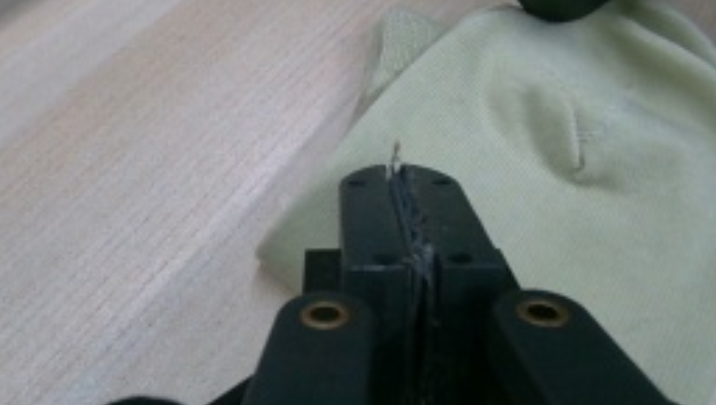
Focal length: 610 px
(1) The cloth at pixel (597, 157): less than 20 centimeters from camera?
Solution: yes
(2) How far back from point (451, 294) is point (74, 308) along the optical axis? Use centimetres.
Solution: roughly 4.3 centimeters
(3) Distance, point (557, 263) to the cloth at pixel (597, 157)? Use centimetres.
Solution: roughly 2.3 centimeters
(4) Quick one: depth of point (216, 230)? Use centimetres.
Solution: roughly 12.3 centimeters
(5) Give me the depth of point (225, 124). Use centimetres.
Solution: roughly 13.3 centimeters
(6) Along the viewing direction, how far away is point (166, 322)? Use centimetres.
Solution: roughly 11.4 centimeters
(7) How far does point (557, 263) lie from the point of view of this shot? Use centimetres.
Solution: roughly 11.3 centimeters
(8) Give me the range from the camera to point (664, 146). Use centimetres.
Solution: roughly 11.8 centimeters
